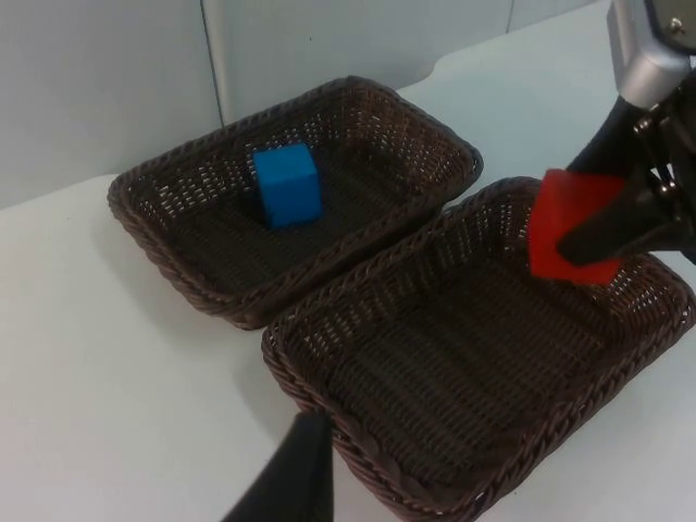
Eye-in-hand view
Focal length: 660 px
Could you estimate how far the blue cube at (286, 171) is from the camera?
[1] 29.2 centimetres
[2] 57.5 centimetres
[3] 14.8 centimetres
2
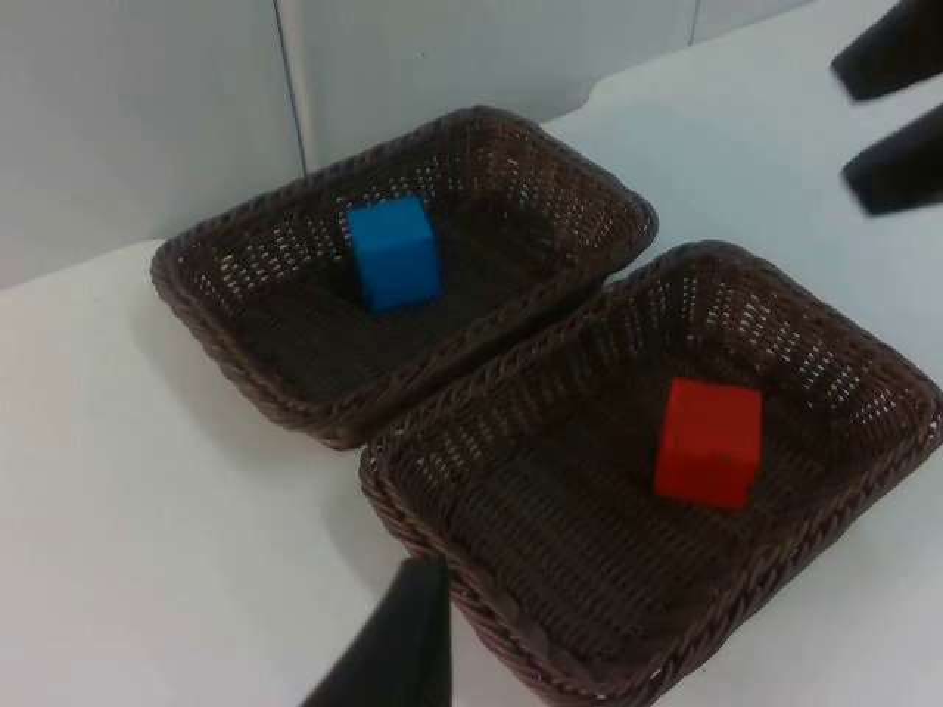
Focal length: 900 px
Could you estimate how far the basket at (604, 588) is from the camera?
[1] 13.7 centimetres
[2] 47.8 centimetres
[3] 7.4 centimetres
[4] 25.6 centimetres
2
